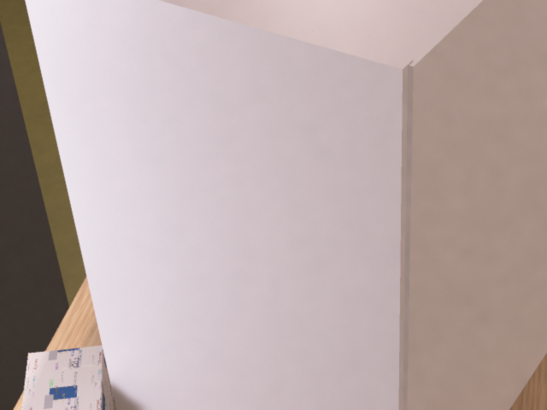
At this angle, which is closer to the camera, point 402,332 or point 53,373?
point 402,332

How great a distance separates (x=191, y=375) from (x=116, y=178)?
0.632ft

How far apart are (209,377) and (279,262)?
180mm

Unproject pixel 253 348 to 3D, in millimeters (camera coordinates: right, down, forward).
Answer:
(-15, 110, 845)

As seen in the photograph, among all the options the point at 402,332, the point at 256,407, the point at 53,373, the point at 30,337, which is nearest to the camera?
the point at 402,332

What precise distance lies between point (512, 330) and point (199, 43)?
1.381 ft

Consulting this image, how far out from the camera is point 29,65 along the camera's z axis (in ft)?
10.428

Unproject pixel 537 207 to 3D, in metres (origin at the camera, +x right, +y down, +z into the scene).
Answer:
(0.215, 0.002, 0.903)

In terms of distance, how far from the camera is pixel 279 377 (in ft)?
2.777

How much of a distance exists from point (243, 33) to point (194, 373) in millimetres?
351

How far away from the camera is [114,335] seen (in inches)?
37.64

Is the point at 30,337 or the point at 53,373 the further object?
the point at 30,337

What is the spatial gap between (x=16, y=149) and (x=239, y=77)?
44.14 inches

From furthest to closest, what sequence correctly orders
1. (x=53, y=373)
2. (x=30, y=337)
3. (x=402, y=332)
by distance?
(x=30, y=337), (x=53, y=373), (x=402, y=332)

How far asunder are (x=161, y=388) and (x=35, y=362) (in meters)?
0.142

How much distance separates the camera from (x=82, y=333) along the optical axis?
115.1 centimetres

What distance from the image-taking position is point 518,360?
1006 millimetres

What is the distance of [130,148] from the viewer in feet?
2.603

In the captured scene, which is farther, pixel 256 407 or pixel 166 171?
pixel 256 407

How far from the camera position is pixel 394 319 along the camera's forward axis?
2.397 ft

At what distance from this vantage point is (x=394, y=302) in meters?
0.721

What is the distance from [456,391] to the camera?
0.875 metres

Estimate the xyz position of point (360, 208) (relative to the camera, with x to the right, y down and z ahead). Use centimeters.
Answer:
(5.4, 0.2, 69.1)
